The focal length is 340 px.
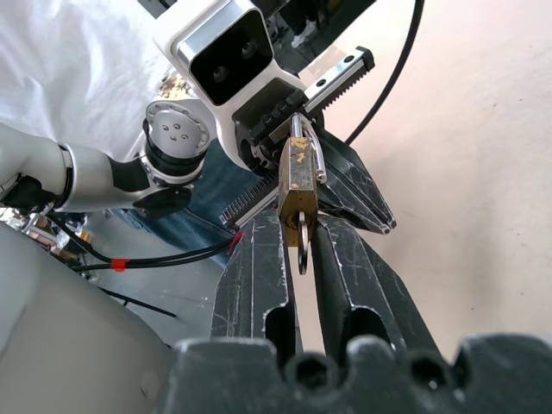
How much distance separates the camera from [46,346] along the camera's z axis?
19.5 centimetres

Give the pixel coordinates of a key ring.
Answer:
(303, 254)

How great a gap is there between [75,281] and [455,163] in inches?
11.85

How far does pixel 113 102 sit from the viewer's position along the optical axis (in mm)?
493

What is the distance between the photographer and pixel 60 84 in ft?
1.54

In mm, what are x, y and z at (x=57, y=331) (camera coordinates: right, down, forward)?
(-131, 76, 204)

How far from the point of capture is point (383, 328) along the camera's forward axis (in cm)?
6.0

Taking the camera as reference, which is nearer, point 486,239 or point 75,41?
point 486,239

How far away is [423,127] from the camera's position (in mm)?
317

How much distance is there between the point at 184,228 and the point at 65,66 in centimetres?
32.0

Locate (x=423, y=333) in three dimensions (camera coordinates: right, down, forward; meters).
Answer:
(0.027, 0.023, 0.061)

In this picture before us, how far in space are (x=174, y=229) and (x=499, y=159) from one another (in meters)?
0.54

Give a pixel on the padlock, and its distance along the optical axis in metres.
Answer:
(295,186), 0.086 metres

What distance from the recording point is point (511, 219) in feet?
0.70

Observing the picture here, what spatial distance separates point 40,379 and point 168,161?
0.630 feet

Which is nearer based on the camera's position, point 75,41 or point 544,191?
point 544,191

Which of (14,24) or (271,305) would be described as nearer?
(271,305)

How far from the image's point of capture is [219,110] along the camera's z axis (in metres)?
0.17

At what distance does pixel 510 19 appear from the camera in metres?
0.33
